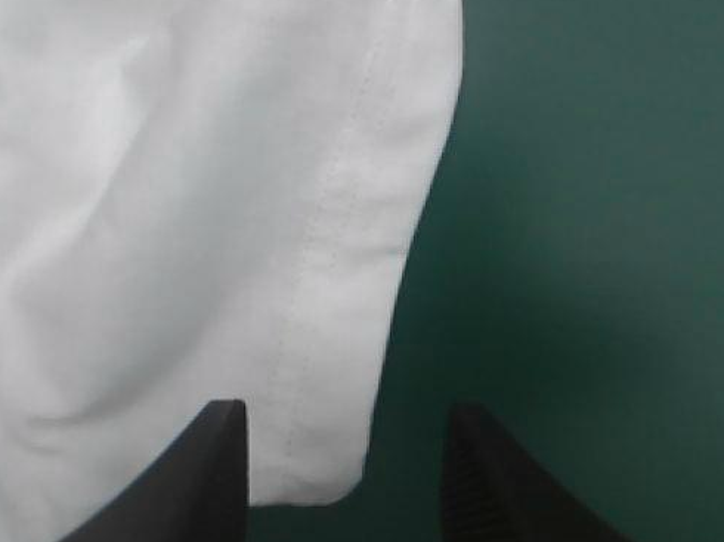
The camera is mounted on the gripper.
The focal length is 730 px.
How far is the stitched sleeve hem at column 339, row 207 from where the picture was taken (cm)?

Approx. 15.9 cm.

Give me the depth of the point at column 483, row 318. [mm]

Approx. 161 mm.

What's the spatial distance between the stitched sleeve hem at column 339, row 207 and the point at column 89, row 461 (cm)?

Approx. 7.9 cm.

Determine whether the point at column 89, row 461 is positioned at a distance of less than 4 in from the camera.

No.

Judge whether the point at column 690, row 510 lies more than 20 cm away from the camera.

No.

